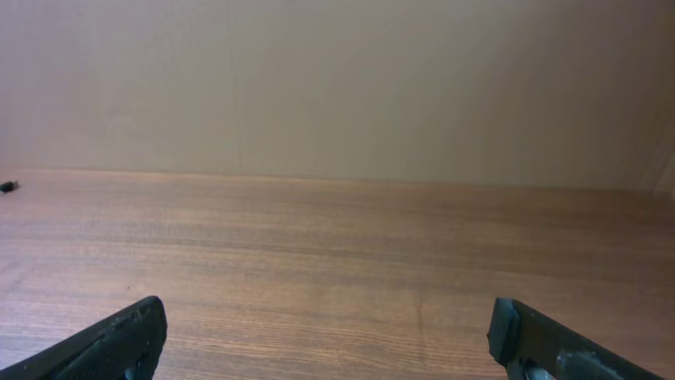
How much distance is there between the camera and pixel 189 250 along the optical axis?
1.412 ft

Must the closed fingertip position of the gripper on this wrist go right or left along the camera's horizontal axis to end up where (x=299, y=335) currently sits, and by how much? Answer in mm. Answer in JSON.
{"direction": "left", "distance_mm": 32}

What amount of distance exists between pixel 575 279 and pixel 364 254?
0.238 m

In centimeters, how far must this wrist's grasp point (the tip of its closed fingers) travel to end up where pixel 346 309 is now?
26.2

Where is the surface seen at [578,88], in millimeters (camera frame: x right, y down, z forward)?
(379, -157, 525)

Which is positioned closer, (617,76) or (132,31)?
(617,76)

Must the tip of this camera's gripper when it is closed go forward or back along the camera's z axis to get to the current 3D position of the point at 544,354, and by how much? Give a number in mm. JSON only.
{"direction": "back", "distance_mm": 20}

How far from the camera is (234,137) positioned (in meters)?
0.617

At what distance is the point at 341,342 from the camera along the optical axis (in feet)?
1.006

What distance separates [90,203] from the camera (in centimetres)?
54.5

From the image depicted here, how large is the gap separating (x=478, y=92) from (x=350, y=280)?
0.369 metres

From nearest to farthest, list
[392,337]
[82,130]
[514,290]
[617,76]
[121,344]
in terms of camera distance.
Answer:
[121,344] < [392,337] < [514,290] < [617,76] < [82,130]

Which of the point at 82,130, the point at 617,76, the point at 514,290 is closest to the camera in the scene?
the point at 514,290

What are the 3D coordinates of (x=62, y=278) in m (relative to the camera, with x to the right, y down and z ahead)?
(-0.307, 0.101, 0.383)

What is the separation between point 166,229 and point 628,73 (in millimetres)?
715

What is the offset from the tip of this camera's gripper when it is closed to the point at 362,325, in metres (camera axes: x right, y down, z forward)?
(0.027, 0.095, 0.229)

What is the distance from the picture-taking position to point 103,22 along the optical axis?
0.552 meters

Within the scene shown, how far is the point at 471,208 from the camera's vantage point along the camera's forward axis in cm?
52.7

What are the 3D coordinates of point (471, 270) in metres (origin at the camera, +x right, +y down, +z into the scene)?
(0.160, 0.094, 0.395)

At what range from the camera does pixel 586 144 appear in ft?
1.835

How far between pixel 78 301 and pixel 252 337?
7.70 inches

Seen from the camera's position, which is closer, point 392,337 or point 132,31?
point 392,337

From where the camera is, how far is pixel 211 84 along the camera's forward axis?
57.9 cm

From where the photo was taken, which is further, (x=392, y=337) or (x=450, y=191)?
(x=450, y=191)

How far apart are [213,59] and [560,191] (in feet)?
2.037

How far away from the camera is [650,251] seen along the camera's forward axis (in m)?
0.425

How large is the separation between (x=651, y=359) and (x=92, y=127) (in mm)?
840
